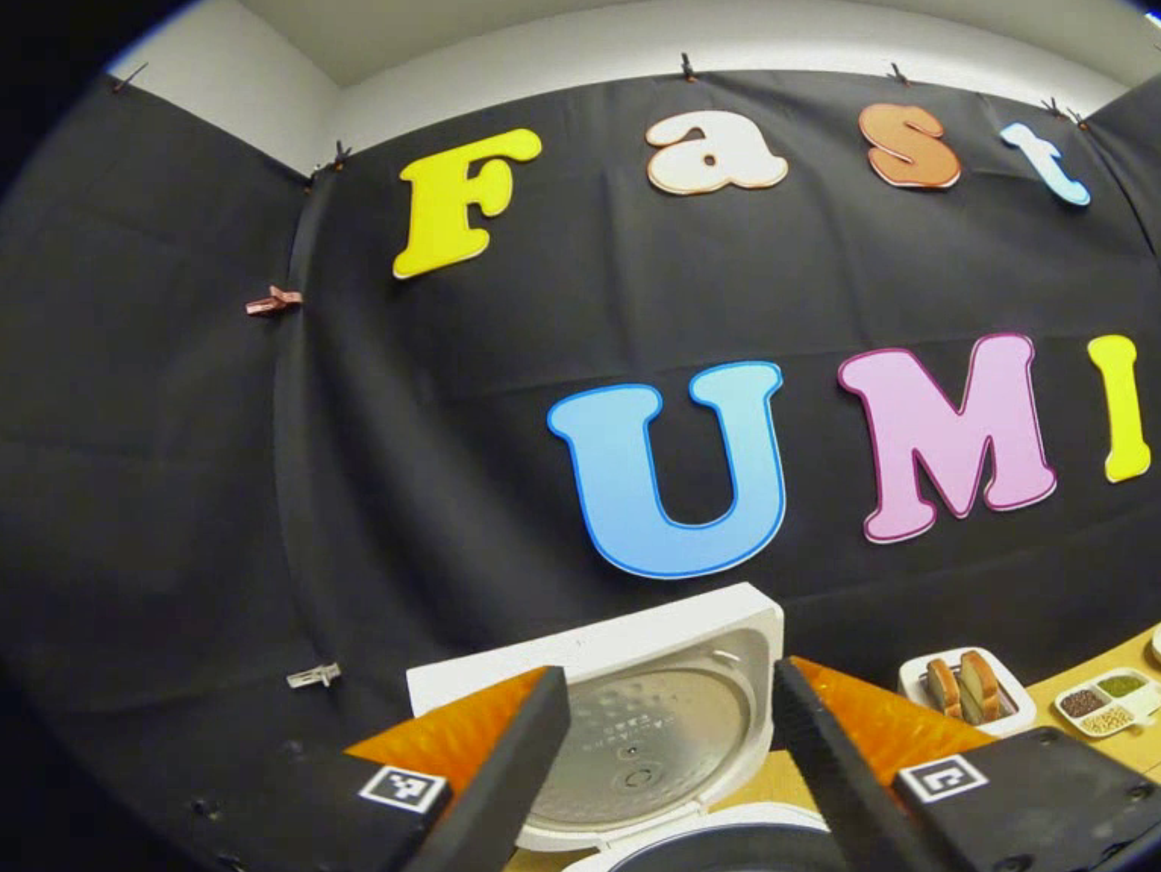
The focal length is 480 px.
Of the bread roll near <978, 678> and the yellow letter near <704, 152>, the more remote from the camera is the yellow letter.
